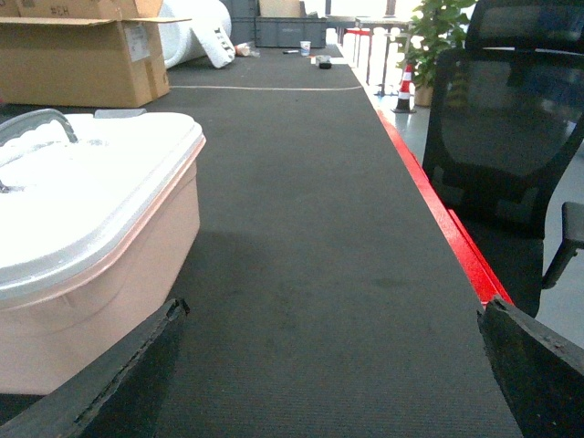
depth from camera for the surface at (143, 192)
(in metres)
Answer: 0.301 metres
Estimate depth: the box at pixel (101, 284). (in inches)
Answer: 9.9 inches
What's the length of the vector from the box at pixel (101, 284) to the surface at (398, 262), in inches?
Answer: 13.7 inches
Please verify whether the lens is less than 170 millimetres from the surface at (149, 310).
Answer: nope
